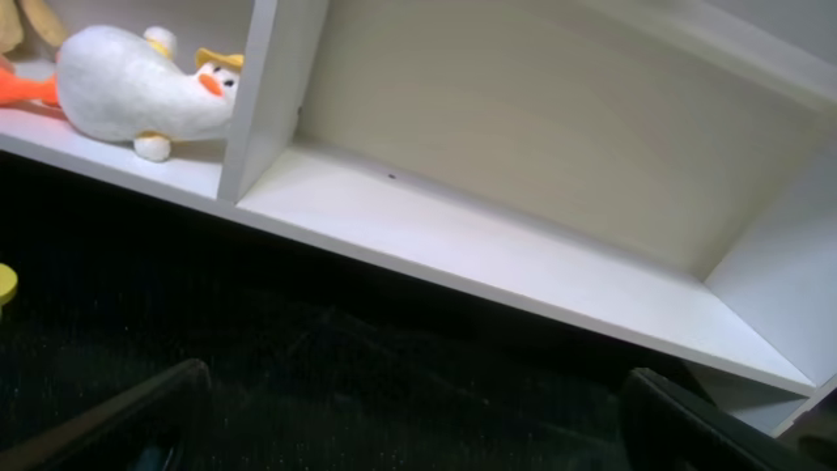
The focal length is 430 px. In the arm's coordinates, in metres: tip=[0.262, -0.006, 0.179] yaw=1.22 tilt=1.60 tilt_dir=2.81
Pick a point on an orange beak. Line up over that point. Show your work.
Orange beak: pixel (211, 84)
Spot straight below the gripper: below the picture
Gap right in the picture: about -0.156 m
Gap up in the picture: about 0.244 m
Picture right, in the arm's axes = (cos(yaw), sin(yaw)) = (cos(1.22), sin(1.22)) = (0.344, 0.939)
Picture up, in the arm's axes = (-sin(yaw), cos(yaw)) = (-0.939, 0.344)
Move = gap right * picture right + gap up * picture up = -0.156 * (0.344, 0.939) + 0.244 * (-0.939, 0.344) = (-0.283, -0.063) m
New position = tip + move = (0.262, -0.006) + (-0.283, -0.063) = (-0.021, -0.069) m
Distance to move = sqrt((-0.283)^2 + (-0.063)^2) = 0.290 m
Lined up before moving (within 0.02 m)? 0.290 >= 0.02, so no
